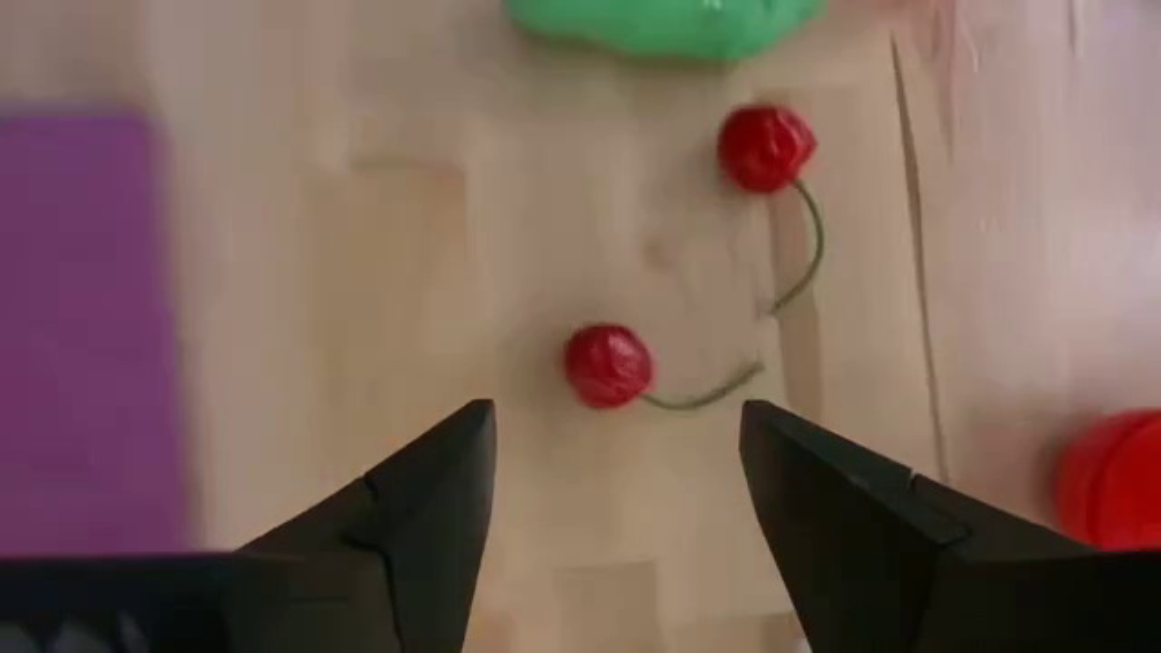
Operator: Teleop here, how wide is the small red cherry located at (606, 354) so I can set the jaws (inches)? Return JSON.
Robot: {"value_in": 0.9}
